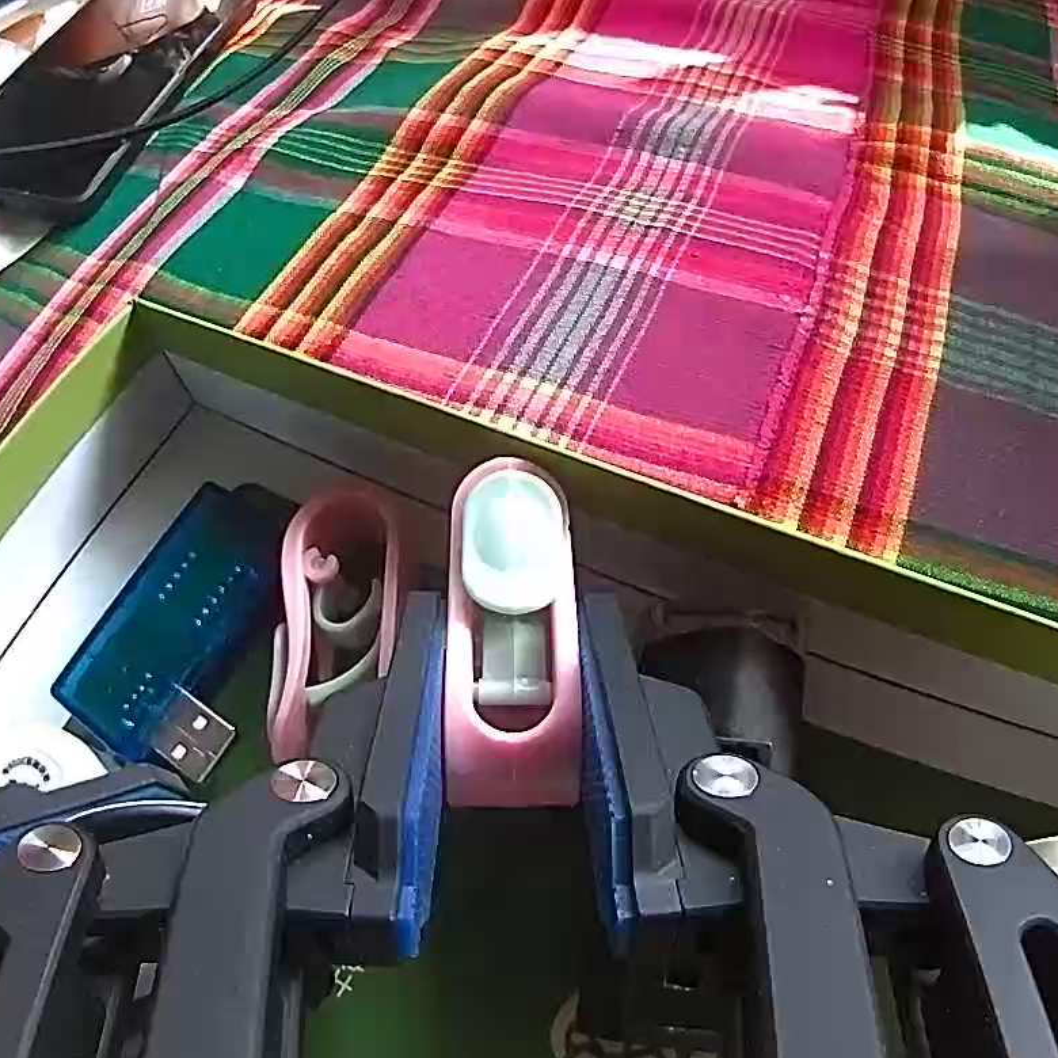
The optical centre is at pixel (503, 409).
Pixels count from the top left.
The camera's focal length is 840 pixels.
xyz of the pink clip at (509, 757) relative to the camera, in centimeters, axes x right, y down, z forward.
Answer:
0.1, 4.5, 10.1
